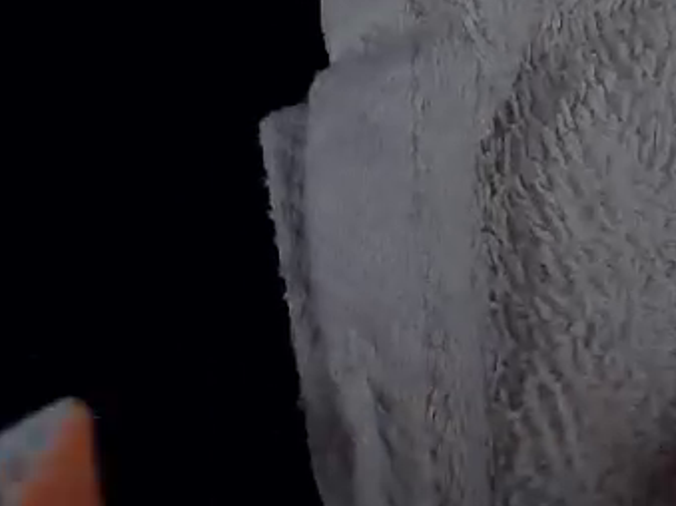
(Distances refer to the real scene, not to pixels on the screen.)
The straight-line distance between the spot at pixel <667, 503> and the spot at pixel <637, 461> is 0.7 cm.
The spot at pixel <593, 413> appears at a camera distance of 12.8 cm.
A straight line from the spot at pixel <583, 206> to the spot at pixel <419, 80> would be 2.5 cm long.
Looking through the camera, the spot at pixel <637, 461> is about 12.7 cm away.
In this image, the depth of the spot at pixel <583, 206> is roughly 13.3 cm.
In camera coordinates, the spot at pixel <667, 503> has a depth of 12.6 cm.
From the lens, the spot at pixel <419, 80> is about 13.4 cm away.
